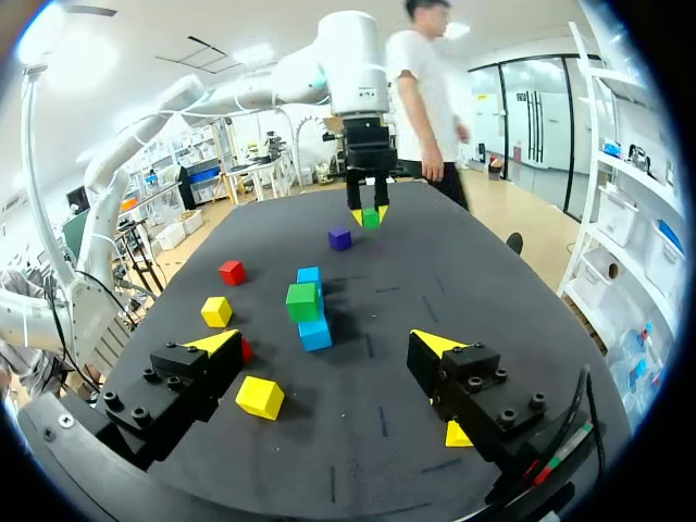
the green cube @ (302, 296) measured width ... 3.2 cm
distance the green cube @ (302, 296) to the red cube @ (233, 274) ... 18.0 cm
the yellow cube @ (259, 397) depth value ... 16.0 cm
the purple cube @ (339, 236) distance to camera ... 40.0 cm
distance the purple cube @ (339, 236) to the yellow cube @ (259, 397) ... 29.3 cm
